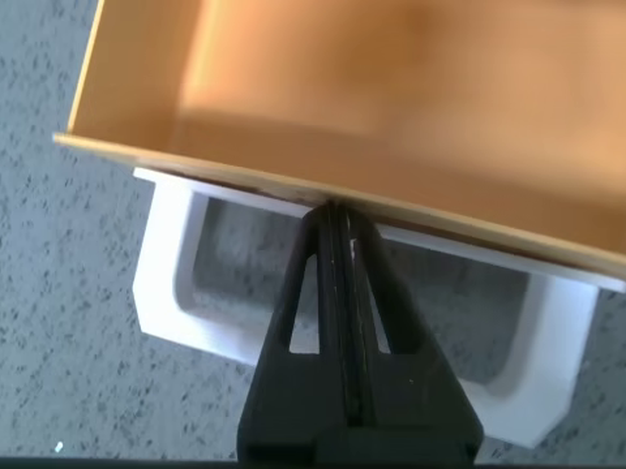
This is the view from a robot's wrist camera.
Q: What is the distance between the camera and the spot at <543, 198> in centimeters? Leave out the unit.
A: 14.8
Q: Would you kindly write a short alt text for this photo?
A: A black gripper reaches towards a white handle on an open, orange-brown wooden drawer or box above a speckled grey surface.
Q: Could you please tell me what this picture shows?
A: The picture looks down on an open wooden compartment with a white frame-like handle along its edge, with a black gripper in front of it and a grey speckled surface below.
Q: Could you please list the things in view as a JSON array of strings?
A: ["open wooden box or drawer", "white frame-shaped handle", "black gripper", "grey speckled surface"]
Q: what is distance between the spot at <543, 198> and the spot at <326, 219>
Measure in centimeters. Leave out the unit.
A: 8.4
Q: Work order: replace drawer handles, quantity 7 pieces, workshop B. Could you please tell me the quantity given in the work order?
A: The work order gives a quantity of 7 pieces.
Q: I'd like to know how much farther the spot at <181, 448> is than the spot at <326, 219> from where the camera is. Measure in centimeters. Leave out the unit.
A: 7.2
